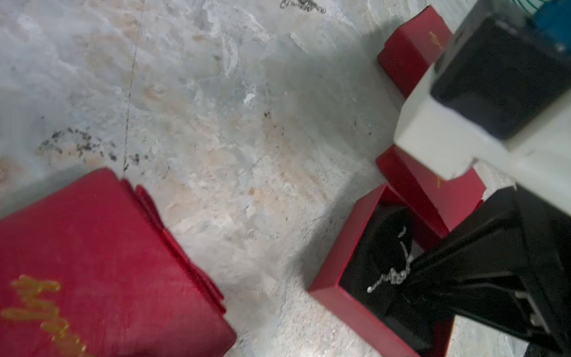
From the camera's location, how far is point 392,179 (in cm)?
23.2

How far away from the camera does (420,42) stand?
0.269 meters

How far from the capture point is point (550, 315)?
0.119 meters

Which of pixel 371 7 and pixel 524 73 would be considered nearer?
pixel 524 73

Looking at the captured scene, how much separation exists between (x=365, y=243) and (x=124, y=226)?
0.127m

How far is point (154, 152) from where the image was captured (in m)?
0.161

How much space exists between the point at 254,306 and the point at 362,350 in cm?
7.7

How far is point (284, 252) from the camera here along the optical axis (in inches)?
6.75

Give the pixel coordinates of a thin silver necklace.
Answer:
[388,277]

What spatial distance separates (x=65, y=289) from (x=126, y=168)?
70 mm

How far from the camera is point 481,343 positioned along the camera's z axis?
0.703 feet

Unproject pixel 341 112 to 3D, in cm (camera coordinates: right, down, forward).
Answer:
(4.7, -5.1, 24.1)

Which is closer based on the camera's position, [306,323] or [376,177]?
[306,323]

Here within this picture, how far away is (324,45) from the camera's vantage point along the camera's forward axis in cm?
26.4

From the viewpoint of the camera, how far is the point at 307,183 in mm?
199

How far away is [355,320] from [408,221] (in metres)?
0.076

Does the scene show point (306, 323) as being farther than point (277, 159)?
No

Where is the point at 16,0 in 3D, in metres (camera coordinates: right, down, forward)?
(-0.141, -0.087, 0.162)
